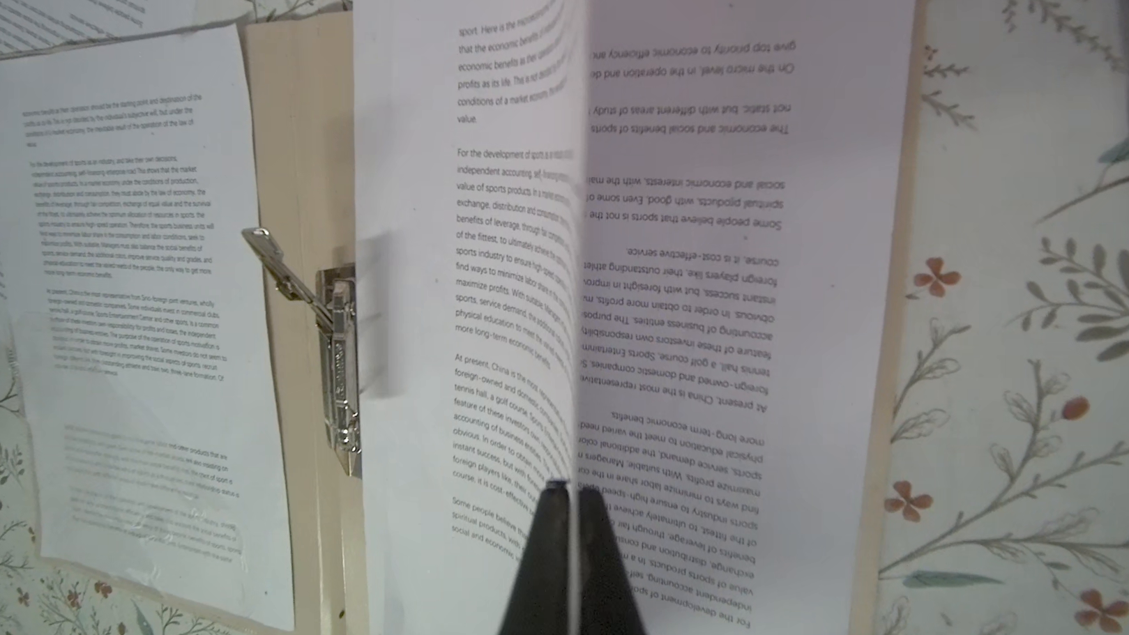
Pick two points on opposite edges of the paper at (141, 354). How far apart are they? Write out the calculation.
Physical size ≈ 30.0 cm
Opposite edges: (112, 43), (164, 591)
Size in pixels = √((164 − 112)² + (591 − 43)²) = 550 px
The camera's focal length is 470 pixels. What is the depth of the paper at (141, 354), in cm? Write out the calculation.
Depth = focal length × physical size / size in pixels = 470 × 30.0 / 550 = 25.6 cm
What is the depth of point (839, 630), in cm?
17.6
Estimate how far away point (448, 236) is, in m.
0.200
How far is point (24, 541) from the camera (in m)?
0.326
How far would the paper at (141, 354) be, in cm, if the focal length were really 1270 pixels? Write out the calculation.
Depth = focal length × physical size / size in pixels = 1270 × 30.0 / 550 = 69.3 cm
